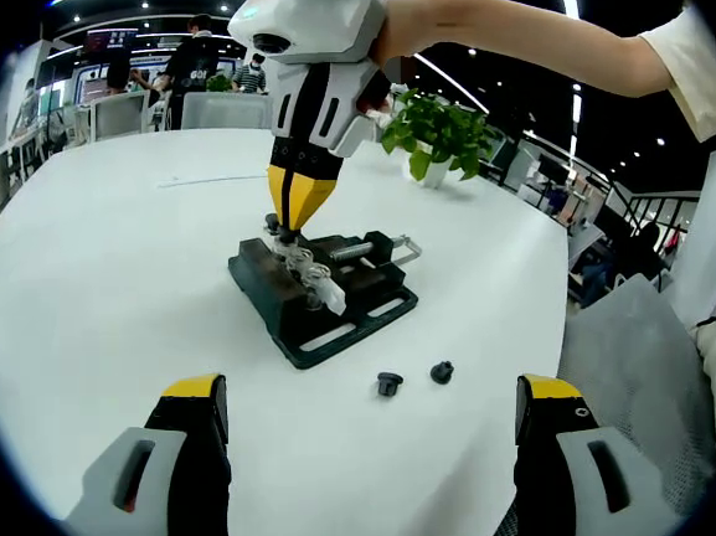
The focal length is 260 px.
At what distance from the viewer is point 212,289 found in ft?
0.70

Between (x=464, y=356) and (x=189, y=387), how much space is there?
0.23m

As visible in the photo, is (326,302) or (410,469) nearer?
(410,469)

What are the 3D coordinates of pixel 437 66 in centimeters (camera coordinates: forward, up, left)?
(425.6, 440.9, -169.1)

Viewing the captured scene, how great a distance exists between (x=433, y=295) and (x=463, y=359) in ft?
0.31

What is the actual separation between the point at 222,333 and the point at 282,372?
5.8 centimetres

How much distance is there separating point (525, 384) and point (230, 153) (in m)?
0.73

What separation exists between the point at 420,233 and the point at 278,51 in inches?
14.88

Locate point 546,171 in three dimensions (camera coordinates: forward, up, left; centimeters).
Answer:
(318.5, 154.9, -301.6)

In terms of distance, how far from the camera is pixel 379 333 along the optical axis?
229 mm

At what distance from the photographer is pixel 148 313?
165mm

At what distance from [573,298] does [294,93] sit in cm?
315.9

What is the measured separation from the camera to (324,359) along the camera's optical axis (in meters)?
0.19

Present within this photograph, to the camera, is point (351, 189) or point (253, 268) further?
point (351, 189)

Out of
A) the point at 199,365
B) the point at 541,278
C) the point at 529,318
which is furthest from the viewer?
the point at 541,278

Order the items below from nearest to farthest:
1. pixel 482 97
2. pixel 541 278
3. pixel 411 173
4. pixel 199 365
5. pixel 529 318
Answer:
pixel 199 365 → pixel 529 318 → pixel 541 278 → pixel 411 173 → pixel 482 97

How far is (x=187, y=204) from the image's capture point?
1.061 feet

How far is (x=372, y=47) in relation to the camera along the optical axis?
11.6 cm

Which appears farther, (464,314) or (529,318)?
(529,318)

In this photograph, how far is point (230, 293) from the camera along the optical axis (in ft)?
0.71

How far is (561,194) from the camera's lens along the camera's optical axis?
3.38 meters

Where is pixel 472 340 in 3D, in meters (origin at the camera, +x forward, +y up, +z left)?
(0.249, -0.077, -0.120)

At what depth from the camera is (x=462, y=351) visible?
0.761ft
